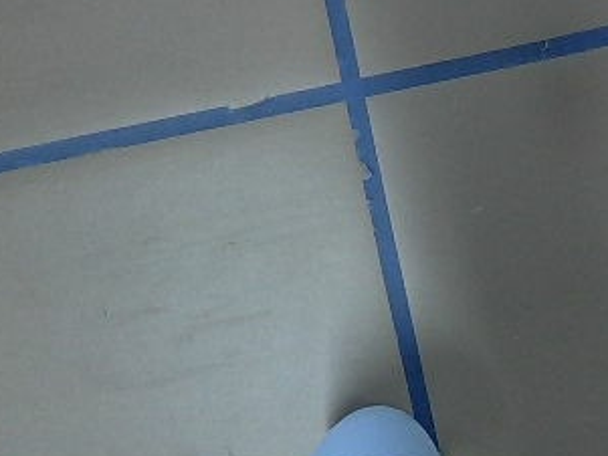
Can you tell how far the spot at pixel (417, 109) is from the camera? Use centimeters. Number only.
47.5

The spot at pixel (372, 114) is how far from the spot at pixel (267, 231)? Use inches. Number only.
3.2

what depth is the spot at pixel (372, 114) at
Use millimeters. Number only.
478

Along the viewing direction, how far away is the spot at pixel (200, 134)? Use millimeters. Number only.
489

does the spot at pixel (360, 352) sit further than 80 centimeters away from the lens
no

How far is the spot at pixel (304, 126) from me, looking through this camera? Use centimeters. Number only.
48.3

